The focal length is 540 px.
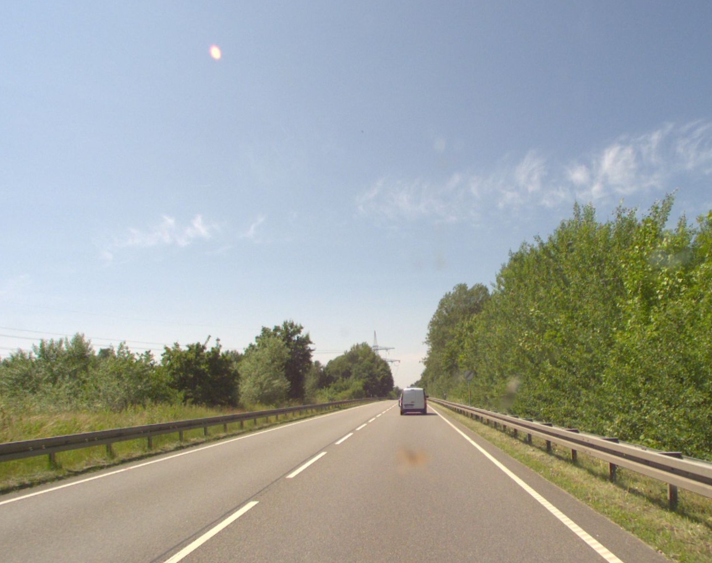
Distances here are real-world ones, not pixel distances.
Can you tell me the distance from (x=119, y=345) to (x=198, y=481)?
2220 centimetres

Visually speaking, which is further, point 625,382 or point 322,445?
point 322,445

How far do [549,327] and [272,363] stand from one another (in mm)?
30040

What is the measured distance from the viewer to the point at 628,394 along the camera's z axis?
37.8 feet

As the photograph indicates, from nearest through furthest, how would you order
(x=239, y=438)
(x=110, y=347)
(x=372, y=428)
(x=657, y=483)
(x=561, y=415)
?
(x=657, y=483)
(x=561, y=415)
(x=239, y=438)
(x=372, y=428)
(x=110, y=347)

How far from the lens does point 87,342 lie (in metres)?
40.9

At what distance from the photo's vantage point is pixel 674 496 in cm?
640

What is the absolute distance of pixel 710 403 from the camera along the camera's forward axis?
29.2 feet

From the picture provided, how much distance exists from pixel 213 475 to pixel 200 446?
620 cm

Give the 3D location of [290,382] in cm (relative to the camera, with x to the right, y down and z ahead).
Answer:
(-573, 888, 4756)

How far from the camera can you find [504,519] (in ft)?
18.9

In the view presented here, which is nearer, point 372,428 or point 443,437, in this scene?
point 443,437

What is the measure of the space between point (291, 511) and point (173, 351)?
3002cm

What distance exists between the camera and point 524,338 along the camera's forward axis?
75.4 feet

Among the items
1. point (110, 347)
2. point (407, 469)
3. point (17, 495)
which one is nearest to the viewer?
point (17, 495)

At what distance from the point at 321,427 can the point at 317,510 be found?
16367 mm

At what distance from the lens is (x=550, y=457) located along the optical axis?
34.1ft

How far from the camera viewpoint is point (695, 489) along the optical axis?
4679 mm

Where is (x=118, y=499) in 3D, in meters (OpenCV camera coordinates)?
(-3.46, 3.13, 7.70)

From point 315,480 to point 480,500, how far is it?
10.4ft

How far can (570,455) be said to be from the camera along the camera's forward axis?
9782 mm

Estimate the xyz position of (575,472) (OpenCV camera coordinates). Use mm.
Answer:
(3761, 3168, 8467)

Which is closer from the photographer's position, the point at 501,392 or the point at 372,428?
the point at 372,428
